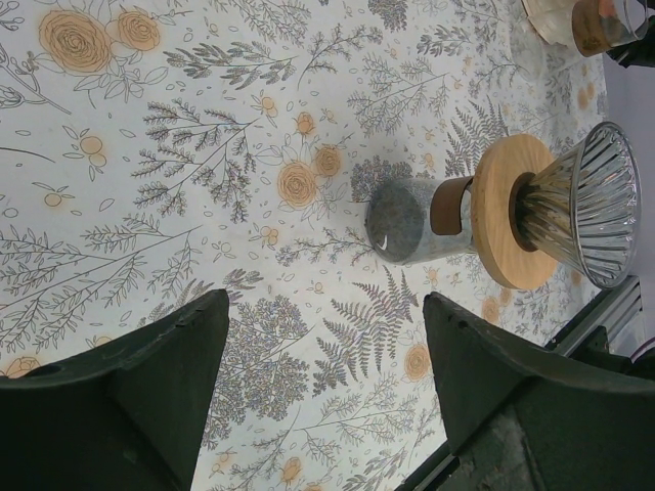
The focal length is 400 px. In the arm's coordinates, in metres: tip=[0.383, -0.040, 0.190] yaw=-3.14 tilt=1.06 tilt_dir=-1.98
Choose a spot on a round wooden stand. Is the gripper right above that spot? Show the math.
Round wooden stand: pixel (519, 268)
Spot straight below the gripper: (185, 285)
Gap right in the picture ~ 0.202 m
Gap up in the picture ~ 0.016 m
Picture right, in the arm's axes = (cos(yaw), sin(yaw)) = (cos(-3.14), sin(-3.14)) = (-1.000, -0.002)
Picture up, in the arm's axes = (-sin(yaw), cos(yaw)) = (0.002, -1.000)
Move = gap right * picture right + gap up * picture up = 0.202 * (-1.000, -0.002) + 0.016 * (0.002, -1.000) = (-0.202, -0.016) m
Target = tip + move = (0.383, -0.040) + (-0.202, -0.016) = (0.181, -0.056) m
Length of the move = sqrt((-0.202)**2 + (-0.016)**2) = 0.203 m
Lined up (within 0.02 m)? 0.203 >= 0.02, so no
